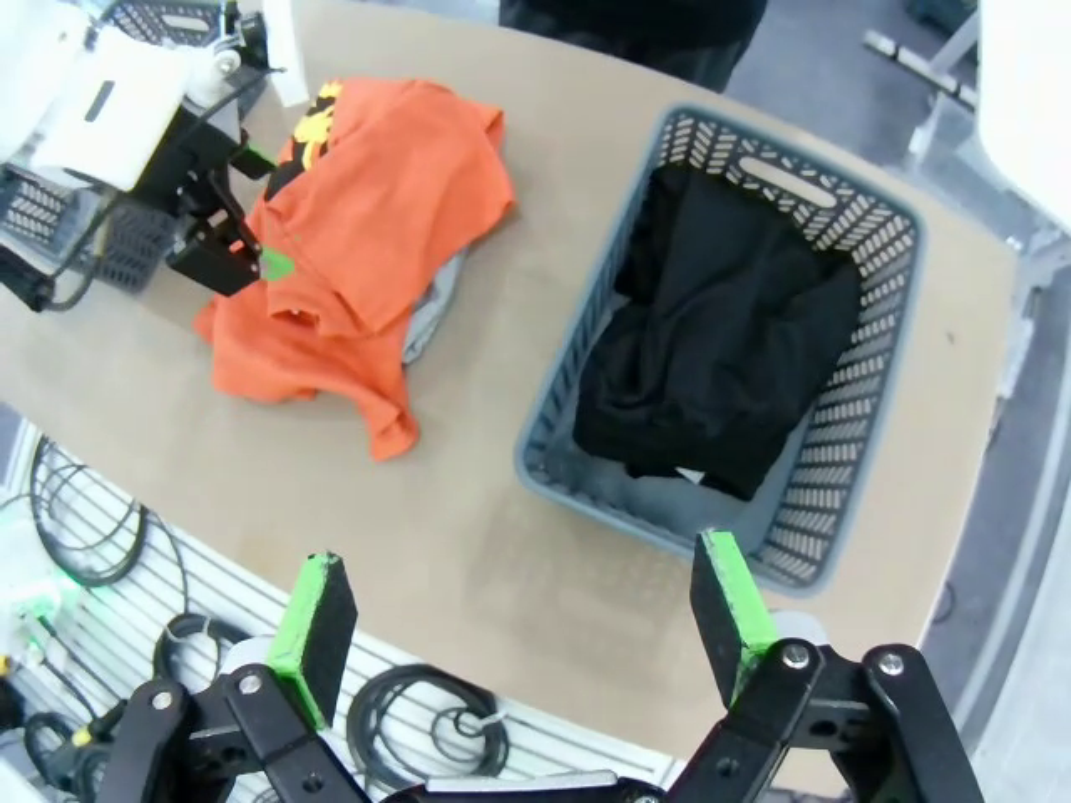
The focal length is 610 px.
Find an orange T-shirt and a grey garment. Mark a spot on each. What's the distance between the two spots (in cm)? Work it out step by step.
Orange T-shirt: at (389, 179), depth ≈ 45.8 cm
Grey garment: at (432, 305), depth ≈ 49.2 cm
Offset in the image plane ≈ 10.5 cm
Depth offset = 49.2 − 45.8 = 3.4 cm
Total distance = √(offset in the image plane² + depth offset²) = √(10.5² + 3.4²) = 11.0 cm
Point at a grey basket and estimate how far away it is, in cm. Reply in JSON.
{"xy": [794, 527], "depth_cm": 43.6}
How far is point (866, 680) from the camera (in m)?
0.083
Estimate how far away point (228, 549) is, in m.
0.508
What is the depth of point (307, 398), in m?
0.511
